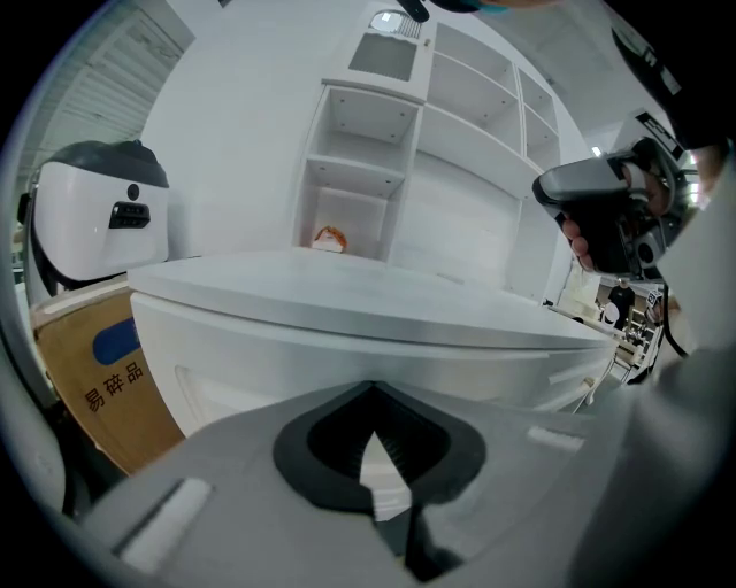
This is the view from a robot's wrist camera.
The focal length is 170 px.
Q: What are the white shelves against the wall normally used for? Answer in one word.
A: Storage
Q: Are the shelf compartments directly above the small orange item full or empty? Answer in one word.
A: Empty
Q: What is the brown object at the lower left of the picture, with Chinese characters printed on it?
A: It is a cardboard box.
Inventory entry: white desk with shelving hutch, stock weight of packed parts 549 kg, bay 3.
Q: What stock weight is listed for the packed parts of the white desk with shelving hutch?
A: The listed stock weight is 549 kg.
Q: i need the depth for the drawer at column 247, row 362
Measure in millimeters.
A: The camera depth at the drawer at column 247, row 362 is 99 millimeters.
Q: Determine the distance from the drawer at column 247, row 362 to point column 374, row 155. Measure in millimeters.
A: Between the drawer at column 247, row 362 and point column 374, row 155, the distance is 740 millimeters.
